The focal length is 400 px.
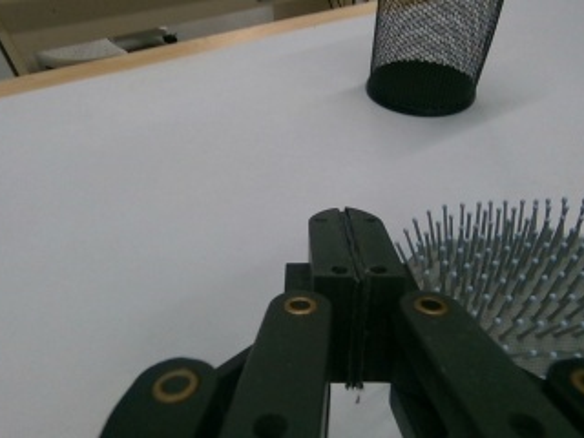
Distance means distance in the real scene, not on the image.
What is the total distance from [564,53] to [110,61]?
44.7 cm

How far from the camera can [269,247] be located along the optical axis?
0.195 m

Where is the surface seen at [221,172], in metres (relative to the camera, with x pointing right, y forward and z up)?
(-0.042, 0.241, 0.028)

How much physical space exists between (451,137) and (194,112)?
0.604 feet

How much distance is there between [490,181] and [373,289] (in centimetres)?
18.5

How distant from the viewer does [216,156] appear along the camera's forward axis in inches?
9.99

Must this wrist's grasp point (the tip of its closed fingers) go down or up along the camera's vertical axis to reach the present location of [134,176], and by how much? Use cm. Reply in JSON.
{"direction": "up", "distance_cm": 3.3}

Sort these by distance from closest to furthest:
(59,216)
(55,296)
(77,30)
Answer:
(55,296), (59,216), (77,30)

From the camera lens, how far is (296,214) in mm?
212

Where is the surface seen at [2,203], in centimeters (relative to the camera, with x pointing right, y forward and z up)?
(-16.3, 22.6, 0.9)

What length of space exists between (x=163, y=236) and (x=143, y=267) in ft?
0.068

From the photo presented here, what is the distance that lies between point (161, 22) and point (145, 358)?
1413mm

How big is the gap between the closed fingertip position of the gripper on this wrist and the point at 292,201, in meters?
0.108

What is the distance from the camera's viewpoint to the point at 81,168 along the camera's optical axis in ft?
0.814

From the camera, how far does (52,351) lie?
159 millimetres

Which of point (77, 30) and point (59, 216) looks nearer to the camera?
point (59, 216)

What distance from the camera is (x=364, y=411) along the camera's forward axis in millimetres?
137

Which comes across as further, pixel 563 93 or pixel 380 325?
pixel 563 93

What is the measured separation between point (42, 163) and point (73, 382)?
16.1 cm

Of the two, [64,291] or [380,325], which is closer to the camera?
[380,325]

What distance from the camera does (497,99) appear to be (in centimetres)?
29.6

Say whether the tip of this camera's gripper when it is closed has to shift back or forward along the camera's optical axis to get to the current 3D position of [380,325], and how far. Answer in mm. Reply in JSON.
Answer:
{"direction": "back", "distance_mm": 37}

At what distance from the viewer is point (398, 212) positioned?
21.0 centimetres

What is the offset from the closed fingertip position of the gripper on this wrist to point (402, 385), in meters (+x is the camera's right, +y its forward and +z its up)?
(0.008, -0.039, -0.024)

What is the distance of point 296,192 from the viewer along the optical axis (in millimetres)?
225

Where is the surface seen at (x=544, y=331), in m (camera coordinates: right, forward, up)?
(0.061, 0.093, -0.027)

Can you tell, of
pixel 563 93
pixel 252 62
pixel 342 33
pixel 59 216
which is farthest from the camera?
pixel 342 33
